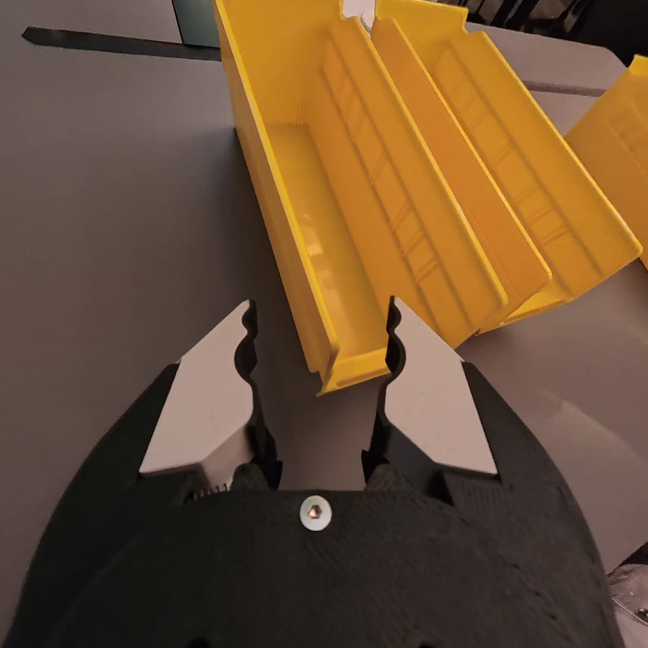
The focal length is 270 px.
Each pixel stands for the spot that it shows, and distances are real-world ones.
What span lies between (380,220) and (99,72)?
0.999 ft

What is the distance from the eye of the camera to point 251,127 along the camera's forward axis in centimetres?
16.4

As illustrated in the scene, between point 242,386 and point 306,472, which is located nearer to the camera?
point 242,386

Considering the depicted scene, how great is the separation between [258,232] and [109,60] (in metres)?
0.233

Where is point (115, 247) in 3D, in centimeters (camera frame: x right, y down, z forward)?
(-15.8, -5.8, 20.6)

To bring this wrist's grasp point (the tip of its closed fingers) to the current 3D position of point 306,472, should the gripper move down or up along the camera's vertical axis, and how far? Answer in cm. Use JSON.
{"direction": "down", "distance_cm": 11.6}

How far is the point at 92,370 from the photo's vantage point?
17.6cm

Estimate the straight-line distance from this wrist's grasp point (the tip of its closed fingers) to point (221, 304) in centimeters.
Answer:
9.9

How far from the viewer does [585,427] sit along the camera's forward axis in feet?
0.838

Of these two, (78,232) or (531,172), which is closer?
(78,232)

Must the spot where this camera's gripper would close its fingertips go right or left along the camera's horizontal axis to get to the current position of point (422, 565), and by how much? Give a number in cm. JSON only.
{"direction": "right", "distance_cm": 1.7}

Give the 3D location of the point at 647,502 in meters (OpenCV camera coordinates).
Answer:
(0.290, 0.160, 0.244)

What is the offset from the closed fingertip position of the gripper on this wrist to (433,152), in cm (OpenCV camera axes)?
(8.6, -12.0, 5.9)

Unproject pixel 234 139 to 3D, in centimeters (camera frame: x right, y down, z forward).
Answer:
(-8.9, -18.4, 27.1)

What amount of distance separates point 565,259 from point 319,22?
28.7cm

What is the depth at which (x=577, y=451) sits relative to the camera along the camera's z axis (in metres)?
0.244

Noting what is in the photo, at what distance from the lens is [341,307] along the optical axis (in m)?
0.234

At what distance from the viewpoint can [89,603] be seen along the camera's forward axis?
41 mm

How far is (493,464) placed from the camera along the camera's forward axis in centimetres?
6.1

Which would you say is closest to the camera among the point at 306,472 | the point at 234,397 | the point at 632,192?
the point at 234,397

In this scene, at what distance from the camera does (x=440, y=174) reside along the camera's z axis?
0.168 meters

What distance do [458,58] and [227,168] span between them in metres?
0.254

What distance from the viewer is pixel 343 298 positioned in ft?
0.782

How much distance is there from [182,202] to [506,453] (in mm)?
272

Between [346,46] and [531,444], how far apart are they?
29.6 cm

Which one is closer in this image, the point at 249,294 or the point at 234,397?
the point at 234,397

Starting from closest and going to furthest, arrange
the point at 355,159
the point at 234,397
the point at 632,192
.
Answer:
the point at 234,397 < the point at 355,159 < the point at 632,192
